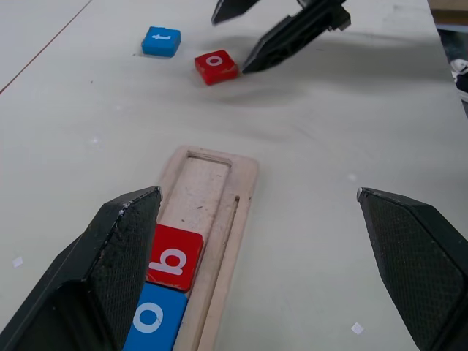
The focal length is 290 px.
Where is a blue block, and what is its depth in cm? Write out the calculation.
Location: (161, 42)
Endpoints: (144, 39), (179, 43)
Size in the image = √((179 − 144)² + (43 − 39)²) = 35 px
Real size ≈ 3.3 cm
Depth = focal length × real size ÷ size in the image = 290 × 3.3 ÷ 35 = 27.3 cm
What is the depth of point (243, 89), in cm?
23.8
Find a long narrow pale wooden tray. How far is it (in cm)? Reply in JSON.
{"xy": [207, 186], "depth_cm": 18.5}
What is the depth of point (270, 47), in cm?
21.1
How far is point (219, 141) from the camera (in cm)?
20.7
